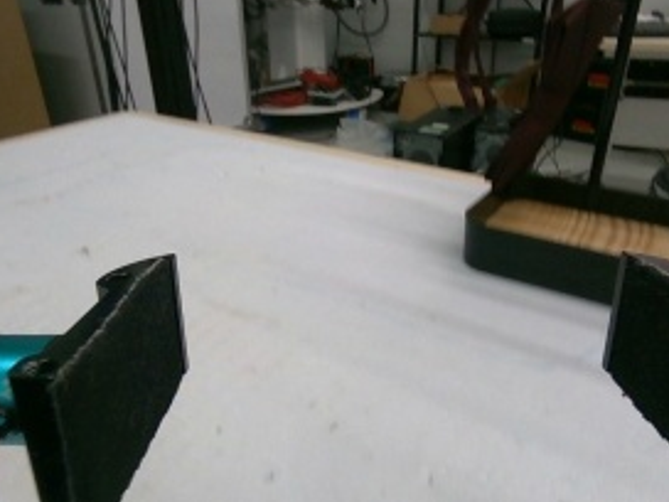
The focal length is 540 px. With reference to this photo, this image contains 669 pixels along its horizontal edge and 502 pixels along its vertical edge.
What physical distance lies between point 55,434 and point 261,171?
42.4cm

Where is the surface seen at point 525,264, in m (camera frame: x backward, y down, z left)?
(-0.288, 0.007, -0.103)

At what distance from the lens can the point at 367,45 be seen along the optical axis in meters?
3.419

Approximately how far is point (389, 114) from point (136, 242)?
9.762ft

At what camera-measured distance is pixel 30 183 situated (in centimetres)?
46.2

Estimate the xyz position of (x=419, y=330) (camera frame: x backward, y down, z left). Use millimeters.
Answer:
(-255, 38, -41)

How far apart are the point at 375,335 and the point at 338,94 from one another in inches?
111.98

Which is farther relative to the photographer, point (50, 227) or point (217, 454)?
point (50, 227)

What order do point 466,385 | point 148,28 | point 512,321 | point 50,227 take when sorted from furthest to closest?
point 148,28 > point 50,227 > point 512,321 > point 466,385

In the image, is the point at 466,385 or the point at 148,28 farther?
the point at 148,28

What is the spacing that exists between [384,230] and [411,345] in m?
0.127

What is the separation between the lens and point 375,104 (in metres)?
3.227

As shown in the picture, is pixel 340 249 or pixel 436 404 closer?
pixel 436 404

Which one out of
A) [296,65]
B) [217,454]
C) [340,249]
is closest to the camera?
[217,454]

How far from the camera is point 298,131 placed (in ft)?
9.524

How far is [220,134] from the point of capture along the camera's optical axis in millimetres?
595

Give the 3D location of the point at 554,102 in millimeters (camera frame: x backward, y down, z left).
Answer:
(-311, -87, -128)

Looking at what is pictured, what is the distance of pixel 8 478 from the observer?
18.7 centimetres

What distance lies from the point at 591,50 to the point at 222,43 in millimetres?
2331

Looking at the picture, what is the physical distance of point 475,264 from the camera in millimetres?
305

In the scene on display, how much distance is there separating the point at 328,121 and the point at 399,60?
0.717m

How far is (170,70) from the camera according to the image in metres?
1.398

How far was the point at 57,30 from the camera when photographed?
2.068m
